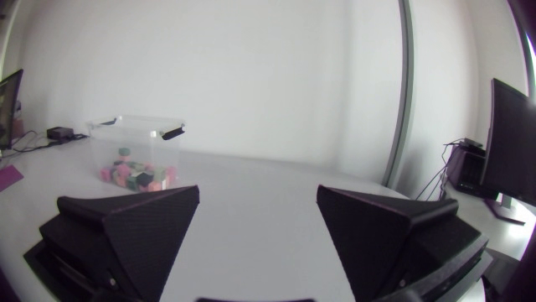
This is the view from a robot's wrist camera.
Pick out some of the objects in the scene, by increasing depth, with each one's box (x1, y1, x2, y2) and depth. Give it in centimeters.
clear plastic container: [87, 116, 185, 192], 36.9 cm
colorful block: [116, 164, 131, 179], 38.6 cm
colorful block: [100, 167, 112, 182], 39.0 cm
colorful block: [137, 173, 153, 187], 39.7 cm
colorful block: [113, 171, 126, 187], 39.7 cm
colorful block: [126, 176, 138, 191], 40.2 cm
colorful block: [147, 181, 162, 192], 40.7 cm
colorful block: [154, 167, 166, 182], 41.1 cm
colorful block: [166, 166, 177, 185], 48.5 cm

